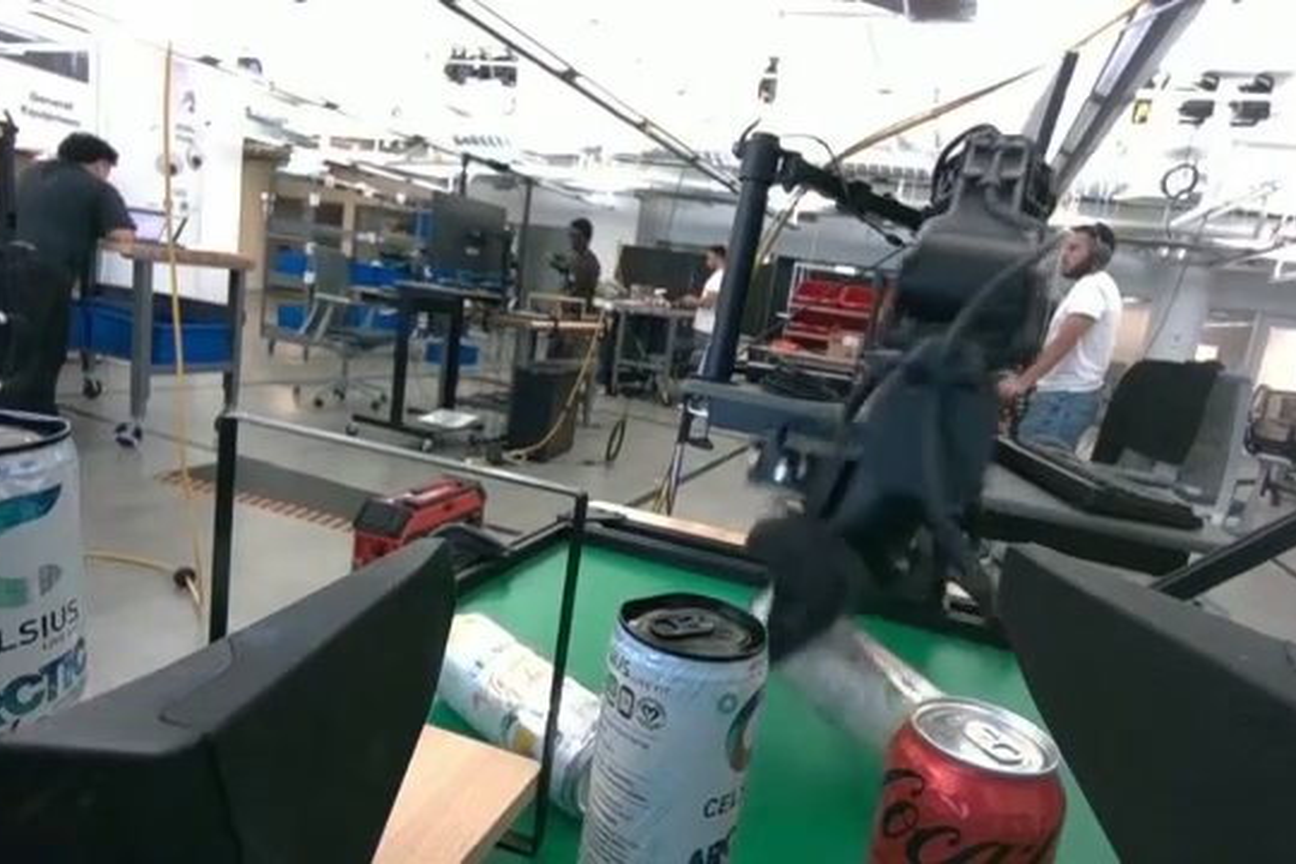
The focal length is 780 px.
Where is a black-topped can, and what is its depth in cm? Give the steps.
Location: (682, 694)
Endpoints: (599, 722), (748, 747)
Size in the image = √((748 - 599)² + (747 - 722)²) = 151 px
True size ≈ 5.2 cm
Depth = focal length · true size / size in the image = 780 · 5.2 / 151 = 26.9 cm
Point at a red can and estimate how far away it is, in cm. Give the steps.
Location: (970, 807)
Endpoints: (884, 780), (1059, 780)
Size in the image = 1059 - 884 = 175 px
True size ≈ 6.2 cm
Depth = focal length · true size / size in the image = 780 · 6.2 / 175 = 27.6 cm
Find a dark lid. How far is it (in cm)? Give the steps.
Location: (687, 625)
Endpoints: (619, 620), (765, 633)
Size in the image = √((765 - 619)² + (633 - 620)²) = 147 px
True size ≈ 5.2 cm
Depth = focal length · true size / size in the image = 780 · 5.2 / 147 = 27.6 cm
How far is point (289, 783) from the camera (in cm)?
6.7
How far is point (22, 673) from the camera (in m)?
0.225
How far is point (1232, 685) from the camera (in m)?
0.070
